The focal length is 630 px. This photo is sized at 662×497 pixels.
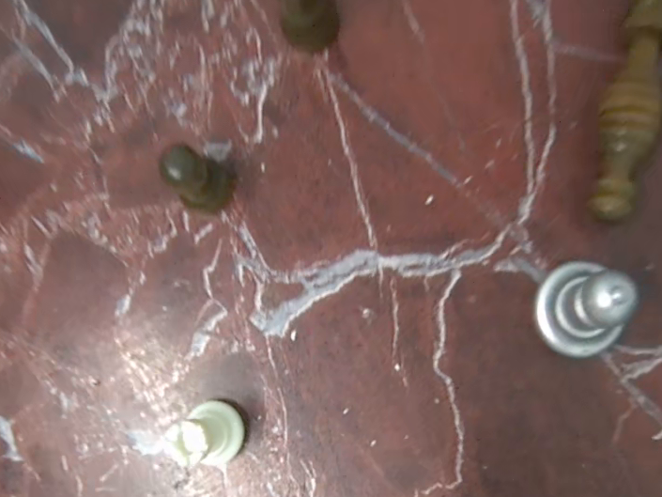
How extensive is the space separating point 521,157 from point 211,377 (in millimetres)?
111

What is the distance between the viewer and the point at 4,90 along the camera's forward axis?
215 mm

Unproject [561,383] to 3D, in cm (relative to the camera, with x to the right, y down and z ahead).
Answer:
(6.8, 3.7, 17.8)

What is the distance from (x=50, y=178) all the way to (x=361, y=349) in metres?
0.109

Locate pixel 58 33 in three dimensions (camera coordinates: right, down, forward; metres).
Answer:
(-0.083, -0.060, 0.215)

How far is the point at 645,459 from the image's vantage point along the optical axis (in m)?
0.171

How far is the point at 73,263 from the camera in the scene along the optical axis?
0.667 feet

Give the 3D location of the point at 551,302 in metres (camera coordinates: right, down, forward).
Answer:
(0.062, 0.015, 0.173)

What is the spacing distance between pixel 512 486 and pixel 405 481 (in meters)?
0.031

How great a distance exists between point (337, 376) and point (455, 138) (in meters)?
0.074

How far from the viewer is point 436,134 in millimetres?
194

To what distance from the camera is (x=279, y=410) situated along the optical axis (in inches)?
7.38

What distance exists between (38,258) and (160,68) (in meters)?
0.067

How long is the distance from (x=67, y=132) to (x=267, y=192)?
2.58 inches

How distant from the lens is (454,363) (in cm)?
18.3

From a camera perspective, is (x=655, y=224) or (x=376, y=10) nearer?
(x=655, y=224)

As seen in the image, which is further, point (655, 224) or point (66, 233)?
point (66, 233)

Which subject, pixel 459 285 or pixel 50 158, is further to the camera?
pixel 50 158

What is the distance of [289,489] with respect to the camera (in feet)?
0.602

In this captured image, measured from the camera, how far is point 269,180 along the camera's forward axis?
19.9cm

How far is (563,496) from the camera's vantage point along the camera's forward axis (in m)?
0.172
